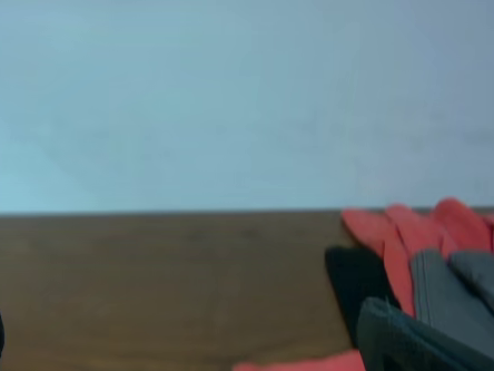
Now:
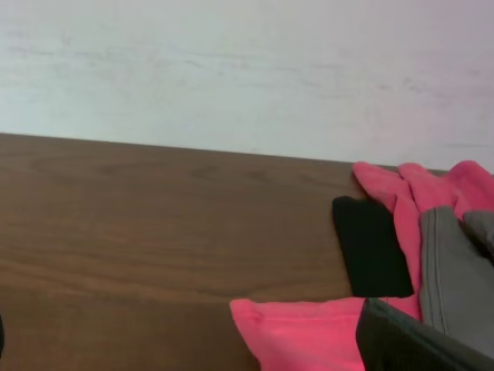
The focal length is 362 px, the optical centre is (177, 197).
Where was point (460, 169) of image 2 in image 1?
[442, 207]
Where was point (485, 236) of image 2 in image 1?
[471, 277]
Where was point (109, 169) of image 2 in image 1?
[106, 241]
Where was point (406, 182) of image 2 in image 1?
[393, 225]
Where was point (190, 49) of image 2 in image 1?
[173, 121]
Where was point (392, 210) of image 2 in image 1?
[382, 256]
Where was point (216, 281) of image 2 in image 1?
[218, 347]
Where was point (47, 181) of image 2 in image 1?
[47, 258]
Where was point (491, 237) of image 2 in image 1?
[477, 278]
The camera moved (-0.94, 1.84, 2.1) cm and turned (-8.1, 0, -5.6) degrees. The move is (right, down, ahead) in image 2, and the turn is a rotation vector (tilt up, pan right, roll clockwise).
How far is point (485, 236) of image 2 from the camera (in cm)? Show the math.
In image 1: (471, 277)
Lens distortion: too large to triangulate
Estimated depth ~ 34.7 cm
